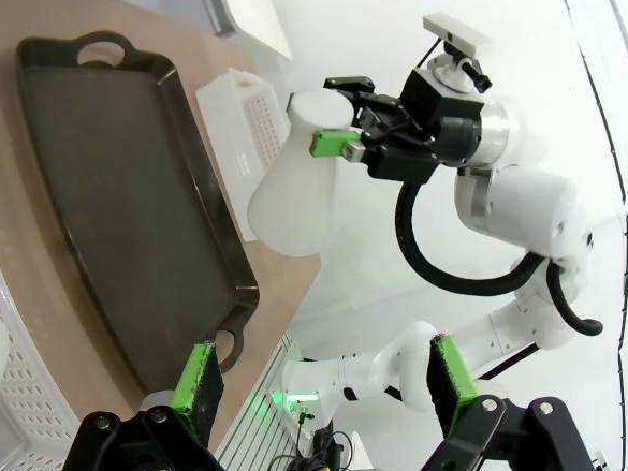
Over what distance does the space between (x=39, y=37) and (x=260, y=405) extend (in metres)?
0.85

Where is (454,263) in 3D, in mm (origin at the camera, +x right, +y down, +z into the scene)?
(626, 125, 1657)

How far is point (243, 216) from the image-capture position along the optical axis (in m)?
0.65

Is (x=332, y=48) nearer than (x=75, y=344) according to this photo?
No

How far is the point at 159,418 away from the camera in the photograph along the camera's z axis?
9.0cm

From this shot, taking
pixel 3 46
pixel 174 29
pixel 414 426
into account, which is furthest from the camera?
pixel 414 426

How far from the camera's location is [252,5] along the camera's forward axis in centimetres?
112.0

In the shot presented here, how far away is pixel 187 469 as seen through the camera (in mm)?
76

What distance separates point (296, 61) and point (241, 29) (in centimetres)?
63.2

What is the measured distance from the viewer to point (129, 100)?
42.6cm

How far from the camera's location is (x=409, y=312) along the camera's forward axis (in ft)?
5.96

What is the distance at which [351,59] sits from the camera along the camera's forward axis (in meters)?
1.48

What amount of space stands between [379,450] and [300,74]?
183.9cm

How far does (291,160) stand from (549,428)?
0.29 meters

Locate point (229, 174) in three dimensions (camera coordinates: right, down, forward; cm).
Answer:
(-14.0, -10.1, 63.0)

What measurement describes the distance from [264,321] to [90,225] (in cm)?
37.1

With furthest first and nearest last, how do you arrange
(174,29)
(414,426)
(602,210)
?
(414,426)
(602,210)
(174,29)

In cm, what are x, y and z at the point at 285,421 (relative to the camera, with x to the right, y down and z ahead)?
(-7.6, 49.0, 94.8)

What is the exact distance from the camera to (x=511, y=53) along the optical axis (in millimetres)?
1279

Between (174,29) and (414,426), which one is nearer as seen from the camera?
(174,29)

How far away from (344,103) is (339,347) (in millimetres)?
1798

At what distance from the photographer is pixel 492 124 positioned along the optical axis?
0.34 meters

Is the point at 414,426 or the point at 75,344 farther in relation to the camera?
the point at 414,426
